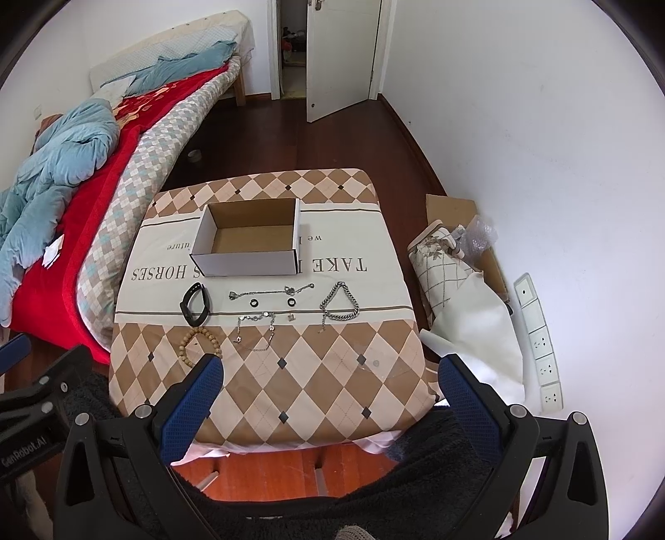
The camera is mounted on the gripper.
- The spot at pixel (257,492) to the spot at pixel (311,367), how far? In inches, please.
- 23.2 inches
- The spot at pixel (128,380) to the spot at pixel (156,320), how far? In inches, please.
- 5.1 inches
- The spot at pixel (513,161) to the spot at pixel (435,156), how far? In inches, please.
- 23.6 inches
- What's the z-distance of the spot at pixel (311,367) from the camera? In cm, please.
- 36.9 centimeters
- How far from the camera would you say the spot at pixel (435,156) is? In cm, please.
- 116.6 centimeters
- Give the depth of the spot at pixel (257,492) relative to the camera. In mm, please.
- 569 millimeters
